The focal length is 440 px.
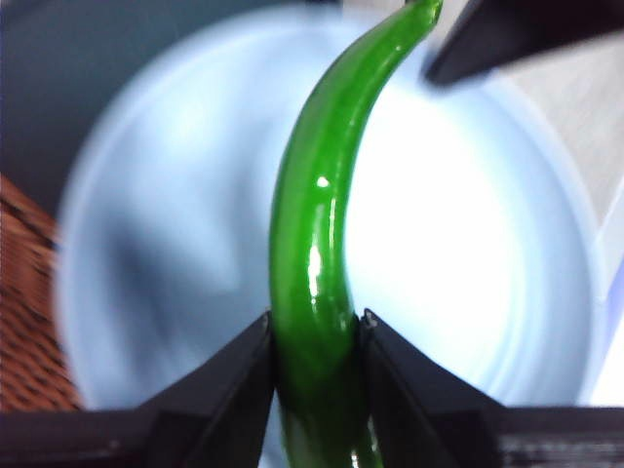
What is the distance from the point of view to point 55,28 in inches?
10.66

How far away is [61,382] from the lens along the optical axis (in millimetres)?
204

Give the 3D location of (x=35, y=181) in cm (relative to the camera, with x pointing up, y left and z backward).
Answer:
(2.8, 15.1, -23.7)

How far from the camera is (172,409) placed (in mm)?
78

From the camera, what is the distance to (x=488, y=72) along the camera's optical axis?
166mm

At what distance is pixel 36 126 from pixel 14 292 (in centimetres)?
9.9

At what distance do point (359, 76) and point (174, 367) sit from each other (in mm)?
158

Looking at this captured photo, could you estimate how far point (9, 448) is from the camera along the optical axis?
52mm

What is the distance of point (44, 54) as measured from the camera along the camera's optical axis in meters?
0.265

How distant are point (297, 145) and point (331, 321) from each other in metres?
0.049

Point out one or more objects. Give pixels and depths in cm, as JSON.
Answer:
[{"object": "pepper", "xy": [317, 253], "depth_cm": 11.5}]

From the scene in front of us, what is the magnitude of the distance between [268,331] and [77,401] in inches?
5.44

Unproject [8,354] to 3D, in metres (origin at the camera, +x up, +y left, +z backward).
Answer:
(-0.055, 0.143, -0.204)

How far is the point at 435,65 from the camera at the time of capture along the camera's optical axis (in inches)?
7.06

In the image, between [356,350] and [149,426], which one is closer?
[149,426]

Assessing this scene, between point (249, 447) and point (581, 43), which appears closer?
point (249, 447)

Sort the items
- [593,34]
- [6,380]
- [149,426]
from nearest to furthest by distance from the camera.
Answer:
[149,426] → [593,34] → [6,380]

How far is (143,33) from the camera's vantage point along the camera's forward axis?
0.282 metres
